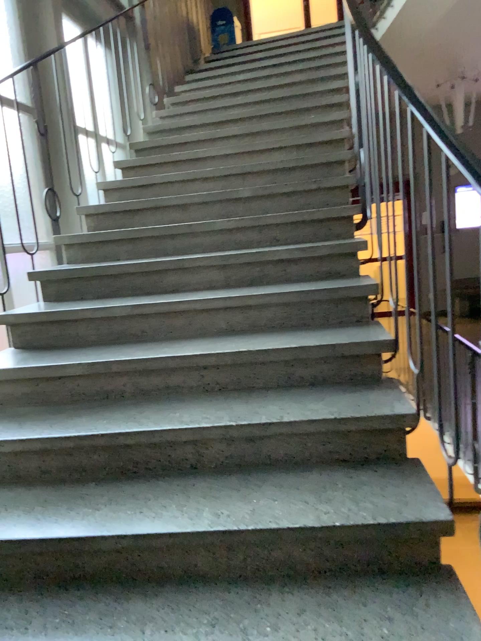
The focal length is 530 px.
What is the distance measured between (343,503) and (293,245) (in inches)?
51.0

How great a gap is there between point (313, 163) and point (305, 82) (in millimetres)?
1537

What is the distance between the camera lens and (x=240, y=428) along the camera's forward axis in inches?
63.0

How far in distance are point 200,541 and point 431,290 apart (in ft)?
2.89

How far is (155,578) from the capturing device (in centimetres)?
141

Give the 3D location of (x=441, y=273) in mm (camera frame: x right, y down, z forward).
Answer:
(493, -99, 1299)

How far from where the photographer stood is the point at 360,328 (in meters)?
2.00

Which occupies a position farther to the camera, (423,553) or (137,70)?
(137,70)

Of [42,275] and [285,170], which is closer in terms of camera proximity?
[42,275]

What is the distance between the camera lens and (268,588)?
134 centimetres

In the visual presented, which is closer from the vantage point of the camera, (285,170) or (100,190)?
(285,170)

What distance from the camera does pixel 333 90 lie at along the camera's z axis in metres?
4.09

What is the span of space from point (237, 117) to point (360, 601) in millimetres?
3640

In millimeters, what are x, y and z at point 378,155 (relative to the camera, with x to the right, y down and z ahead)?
(516, -588, 1973)

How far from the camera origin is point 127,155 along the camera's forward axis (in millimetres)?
3906

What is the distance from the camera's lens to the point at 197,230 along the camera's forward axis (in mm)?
2830

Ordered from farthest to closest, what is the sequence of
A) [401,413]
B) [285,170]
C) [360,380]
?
1. [285,170]
2. [360,380]
3. [401,413]

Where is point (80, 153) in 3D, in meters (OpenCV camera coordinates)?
(-1.10, -1.11, 3.67)

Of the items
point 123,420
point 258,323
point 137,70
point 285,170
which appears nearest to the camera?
point 123,420

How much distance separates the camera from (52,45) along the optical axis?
11.7ft

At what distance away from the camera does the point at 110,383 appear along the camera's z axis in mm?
1994

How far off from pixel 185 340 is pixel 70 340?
19.7 inches

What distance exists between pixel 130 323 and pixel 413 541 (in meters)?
1.39
